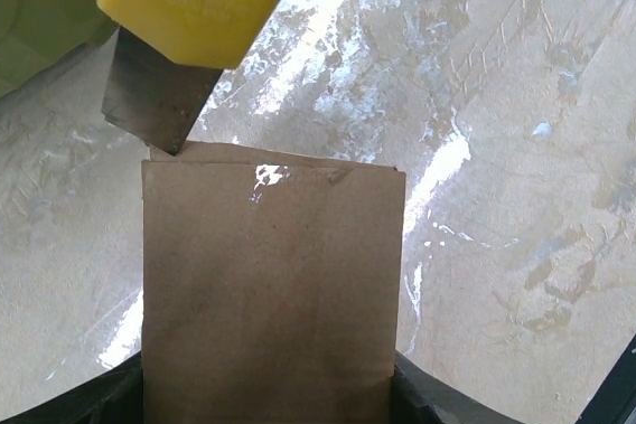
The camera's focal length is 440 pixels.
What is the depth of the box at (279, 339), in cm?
10.4
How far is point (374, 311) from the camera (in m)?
0.10
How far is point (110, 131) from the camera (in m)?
0.20
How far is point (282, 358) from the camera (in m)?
0.10
